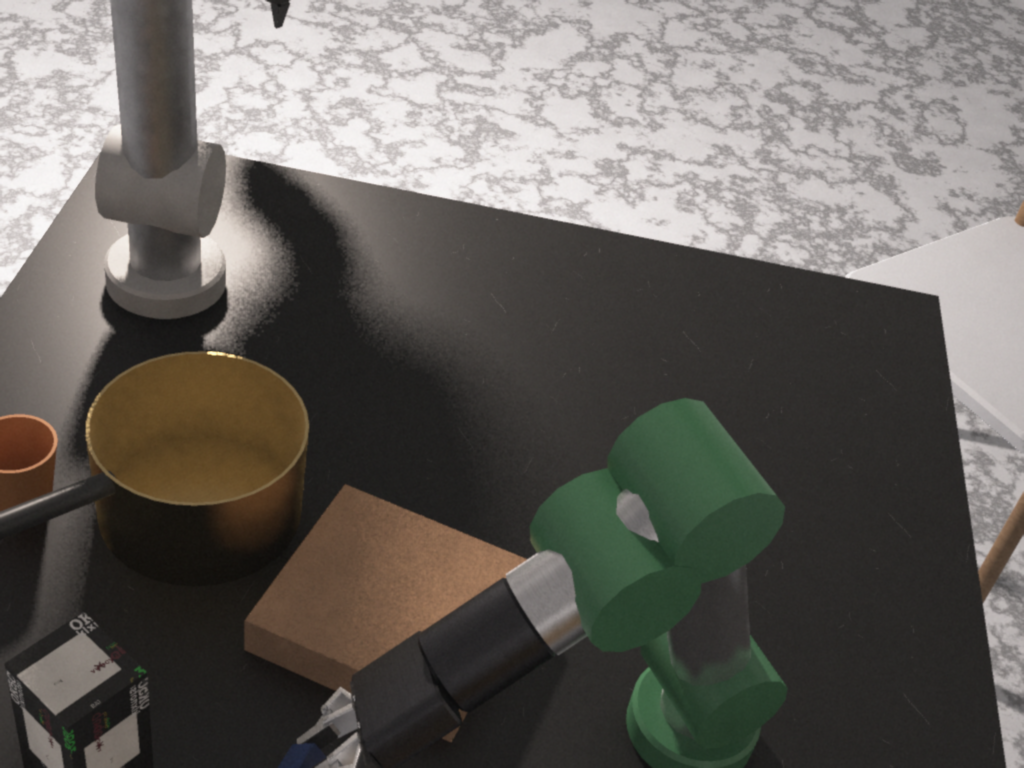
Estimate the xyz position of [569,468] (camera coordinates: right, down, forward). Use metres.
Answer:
(0.061, 0.089, 1.451)

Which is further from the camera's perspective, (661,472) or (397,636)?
(397,636)

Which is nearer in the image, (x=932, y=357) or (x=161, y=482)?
(x=161, y=482)

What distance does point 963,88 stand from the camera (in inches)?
136.94

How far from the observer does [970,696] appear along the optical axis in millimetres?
1302

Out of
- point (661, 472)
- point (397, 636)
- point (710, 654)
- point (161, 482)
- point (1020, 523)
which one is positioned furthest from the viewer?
point (1020, 523)

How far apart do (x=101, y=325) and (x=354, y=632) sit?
523mm

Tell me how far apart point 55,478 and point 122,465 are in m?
0.064

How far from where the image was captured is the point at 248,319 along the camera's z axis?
1.554 meters

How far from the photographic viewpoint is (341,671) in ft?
3.897

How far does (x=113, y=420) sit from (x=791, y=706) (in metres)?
0.691

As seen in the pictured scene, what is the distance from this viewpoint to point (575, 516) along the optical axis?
0.955 metres

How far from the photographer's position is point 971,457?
2458 millimetres

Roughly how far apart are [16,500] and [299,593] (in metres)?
0.284

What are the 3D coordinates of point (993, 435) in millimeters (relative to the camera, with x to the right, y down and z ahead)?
(878, 94, 2510)

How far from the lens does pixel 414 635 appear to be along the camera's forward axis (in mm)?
1008

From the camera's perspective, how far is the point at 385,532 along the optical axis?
1.293 m
